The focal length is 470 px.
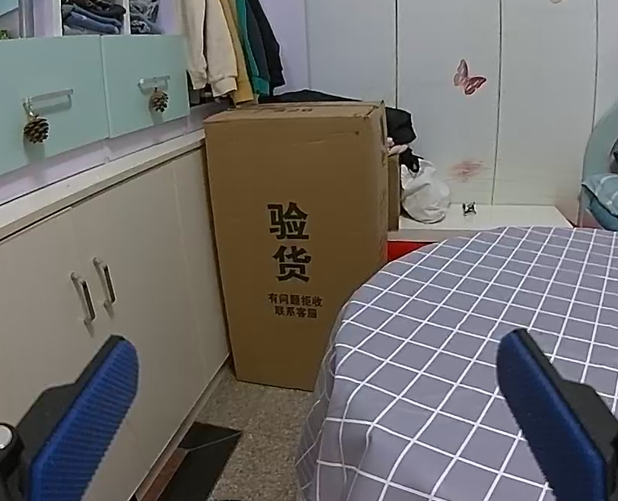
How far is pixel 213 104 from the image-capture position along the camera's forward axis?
139.9 centimetres

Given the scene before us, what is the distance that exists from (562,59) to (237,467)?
5.719 ft

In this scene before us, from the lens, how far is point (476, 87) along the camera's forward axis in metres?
1.595

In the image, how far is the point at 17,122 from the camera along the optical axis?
70.3cm

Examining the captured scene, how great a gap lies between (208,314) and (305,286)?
294mm

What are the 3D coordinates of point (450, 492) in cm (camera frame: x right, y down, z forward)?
(8.9, 15.6, 26.0)

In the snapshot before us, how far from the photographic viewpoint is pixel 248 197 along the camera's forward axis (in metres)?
1.200

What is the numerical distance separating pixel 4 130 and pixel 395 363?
0.738 m

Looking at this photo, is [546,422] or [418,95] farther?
[418,95]

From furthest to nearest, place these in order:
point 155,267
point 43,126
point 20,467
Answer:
point 155,267 > point 43,126 > point 20,467

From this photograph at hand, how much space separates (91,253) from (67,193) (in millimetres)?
123

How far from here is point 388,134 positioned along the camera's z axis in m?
1.560

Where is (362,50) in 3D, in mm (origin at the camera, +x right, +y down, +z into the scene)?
(202, -751, 1642)

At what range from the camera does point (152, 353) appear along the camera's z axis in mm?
1033

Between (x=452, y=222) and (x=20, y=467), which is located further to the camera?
(x=452, y=222)

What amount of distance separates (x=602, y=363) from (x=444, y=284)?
21.3 centimetres

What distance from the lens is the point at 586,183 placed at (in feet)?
5.177

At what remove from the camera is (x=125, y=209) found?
0.911 m

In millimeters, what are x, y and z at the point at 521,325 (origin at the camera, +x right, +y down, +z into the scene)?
(211, 78, 429)

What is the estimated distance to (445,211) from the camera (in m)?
1.631

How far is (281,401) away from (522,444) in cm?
115.3

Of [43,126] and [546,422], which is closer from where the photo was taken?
[546,422]

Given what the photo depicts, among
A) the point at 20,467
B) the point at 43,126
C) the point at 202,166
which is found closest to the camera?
the point at 20,467
